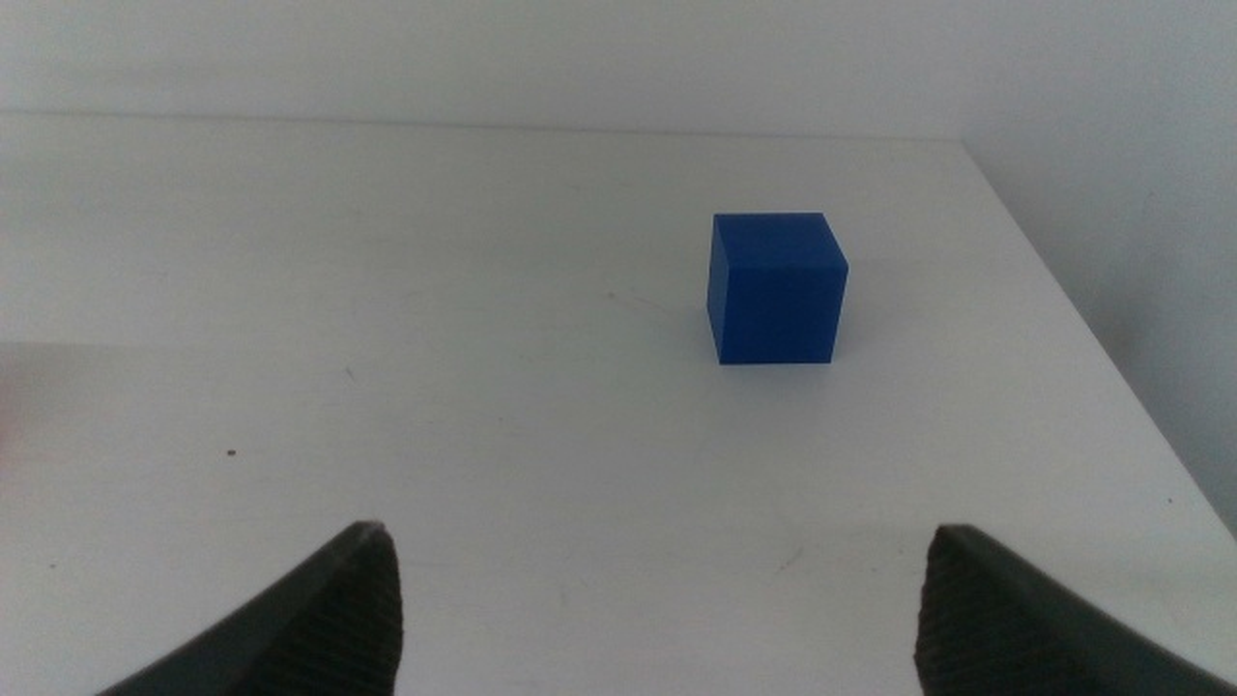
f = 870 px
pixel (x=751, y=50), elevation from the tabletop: 59 mm
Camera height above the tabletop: 234 mm
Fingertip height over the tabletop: 139 mm
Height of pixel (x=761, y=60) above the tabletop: 53 mm
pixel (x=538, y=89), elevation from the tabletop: 28 mm
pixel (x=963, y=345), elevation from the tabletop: 0 mm
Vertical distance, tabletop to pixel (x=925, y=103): 27 mm
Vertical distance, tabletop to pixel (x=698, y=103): 23 mm
